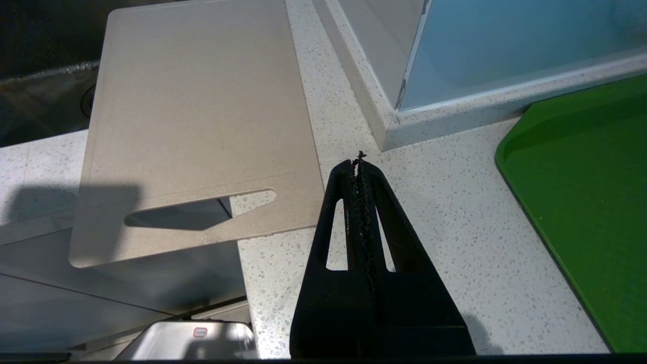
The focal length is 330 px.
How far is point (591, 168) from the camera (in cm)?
34.9
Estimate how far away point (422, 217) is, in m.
0.326
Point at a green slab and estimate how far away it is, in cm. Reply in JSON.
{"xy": [587, 192], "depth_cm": 33.6}
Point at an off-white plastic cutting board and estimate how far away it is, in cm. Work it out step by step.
Position in the image: (202, 117)
Edges: (87, 141), (305, 102)
Apparent size = sqrt((305 - 87)**2 + (141 - 102)**2) = 221 px
Physical size ~ 26.8 cm
Depth = focal length * physical size / apparent size = 330 * 26.8 / 221 = 40.0 cm
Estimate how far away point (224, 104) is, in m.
0.404
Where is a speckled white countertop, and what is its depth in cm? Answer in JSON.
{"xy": [444, 212], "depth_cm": 32.8}
